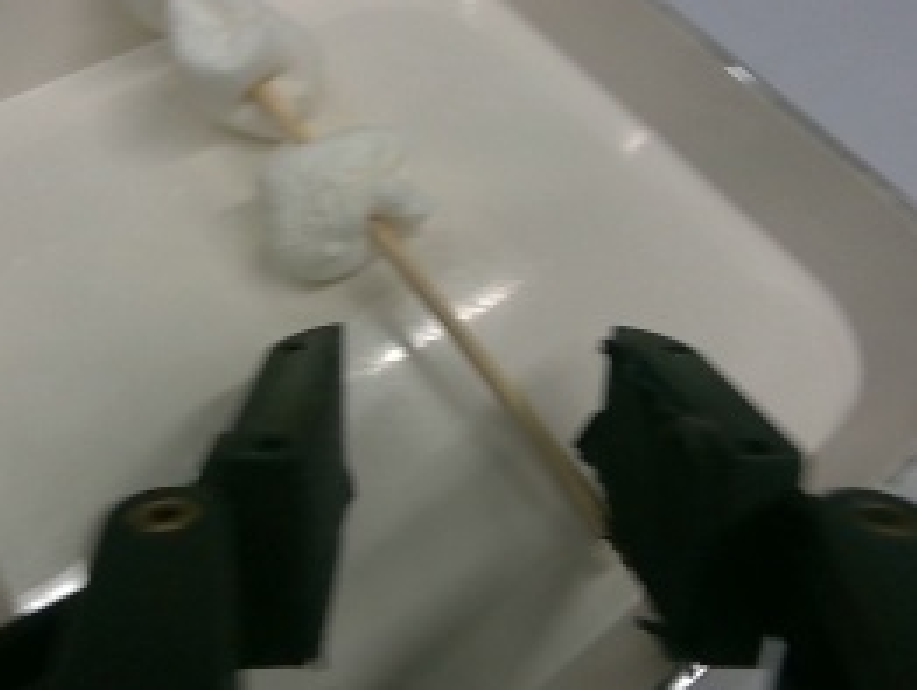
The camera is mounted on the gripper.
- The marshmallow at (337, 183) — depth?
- 12.0 centimetres
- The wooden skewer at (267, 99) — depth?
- 13.1 centimetres
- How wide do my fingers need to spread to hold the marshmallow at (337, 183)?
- 2.4 centimetres
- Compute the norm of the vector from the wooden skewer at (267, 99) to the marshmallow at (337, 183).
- 2.4 centimetres
